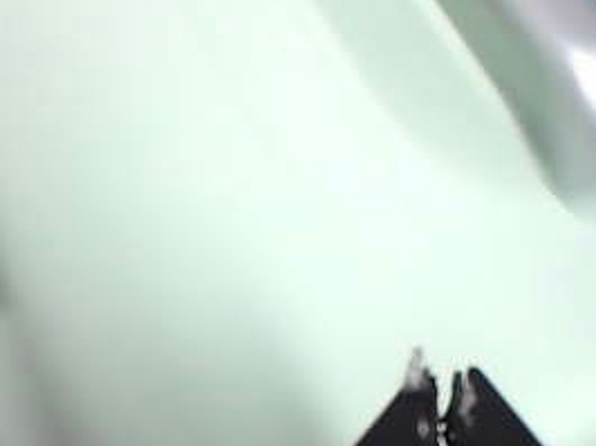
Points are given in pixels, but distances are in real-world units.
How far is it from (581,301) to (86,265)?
0.385 feet

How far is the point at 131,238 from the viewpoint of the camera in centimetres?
24.3

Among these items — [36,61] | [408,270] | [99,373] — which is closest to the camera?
[99,373]

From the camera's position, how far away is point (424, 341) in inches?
9.32

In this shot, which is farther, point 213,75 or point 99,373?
point 213,75

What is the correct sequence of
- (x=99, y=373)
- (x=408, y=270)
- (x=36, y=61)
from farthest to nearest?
(x=36, y=61) → (x=408, y=270) → (x=99, y=373)

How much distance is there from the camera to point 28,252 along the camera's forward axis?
0.24m

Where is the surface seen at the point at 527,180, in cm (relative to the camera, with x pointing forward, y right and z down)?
(26.5, 6.1, -1.1)

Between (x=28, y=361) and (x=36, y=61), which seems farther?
(x=36, y=61)

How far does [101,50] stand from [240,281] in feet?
0.25

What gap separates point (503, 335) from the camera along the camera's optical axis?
0.24m

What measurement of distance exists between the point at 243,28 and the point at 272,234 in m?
0.07

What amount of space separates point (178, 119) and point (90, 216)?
0.114 ft

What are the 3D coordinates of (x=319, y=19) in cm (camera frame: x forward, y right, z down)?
(28.8, 0.6, -5.8)

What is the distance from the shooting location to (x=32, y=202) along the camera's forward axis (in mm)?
246

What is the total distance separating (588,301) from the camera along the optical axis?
0.812 feet

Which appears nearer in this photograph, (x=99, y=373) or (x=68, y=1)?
(x=99, y=373)

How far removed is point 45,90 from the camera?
263 mm

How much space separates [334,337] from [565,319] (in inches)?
2.26

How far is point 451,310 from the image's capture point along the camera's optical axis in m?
0.24

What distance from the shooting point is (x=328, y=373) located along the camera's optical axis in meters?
0.23

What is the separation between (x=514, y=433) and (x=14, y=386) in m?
0.14

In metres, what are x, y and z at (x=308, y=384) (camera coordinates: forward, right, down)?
(0.228, 0.002, 0.035)
